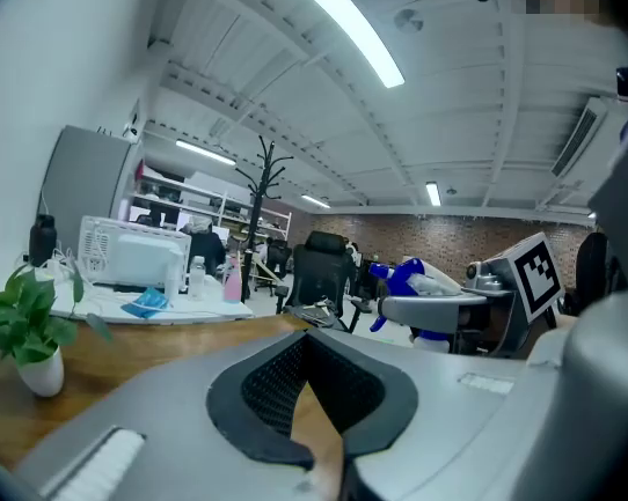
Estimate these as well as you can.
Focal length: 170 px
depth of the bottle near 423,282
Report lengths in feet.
around 0.6 feet

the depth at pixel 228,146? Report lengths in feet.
around 9.0 feet

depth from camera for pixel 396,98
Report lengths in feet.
around 4.6 feet

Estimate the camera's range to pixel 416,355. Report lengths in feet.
around 0.2 feet

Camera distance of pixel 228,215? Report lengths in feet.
around 10.3 feet

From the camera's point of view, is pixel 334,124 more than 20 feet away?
no

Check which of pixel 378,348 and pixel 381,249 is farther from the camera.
pixel 381,249

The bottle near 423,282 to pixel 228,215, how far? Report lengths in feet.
around 11.6 feet

